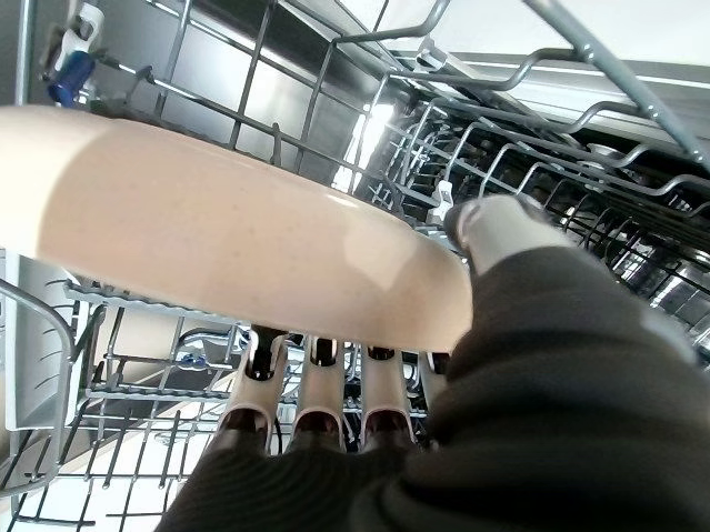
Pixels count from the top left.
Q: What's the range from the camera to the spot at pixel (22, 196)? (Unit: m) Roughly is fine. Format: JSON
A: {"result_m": 0.07}
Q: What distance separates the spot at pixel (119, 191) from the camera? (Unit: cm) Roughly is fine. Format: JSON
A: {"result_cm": 8}
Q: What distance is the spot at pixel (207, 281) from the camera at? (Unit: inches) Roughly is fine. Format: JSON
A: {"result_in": 3}
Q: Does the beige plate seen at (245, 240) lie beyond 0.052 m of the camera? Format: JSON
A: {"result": true}
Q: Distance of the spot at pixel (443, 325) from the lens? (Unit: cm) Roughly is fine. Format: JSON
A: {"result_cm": 10}
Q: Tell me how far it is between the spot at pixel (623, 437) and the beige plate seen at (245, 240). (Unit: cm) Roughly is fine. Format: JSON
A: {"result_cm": 8}
